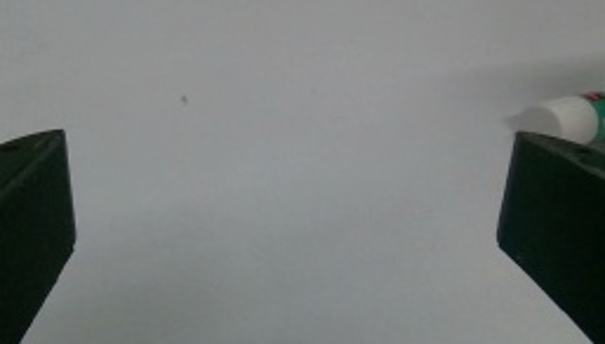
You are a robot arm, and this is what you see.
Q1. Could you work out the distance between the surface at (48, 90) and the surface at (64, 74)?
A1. From the surface at (48, 90) to the surface at (64, 74) it is 13 mm.

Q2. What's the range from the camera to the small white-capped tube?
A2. The z-distance from the camera to the small white-capped tube is 260 mm.

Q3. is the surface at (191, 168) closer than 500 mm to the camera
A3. yes

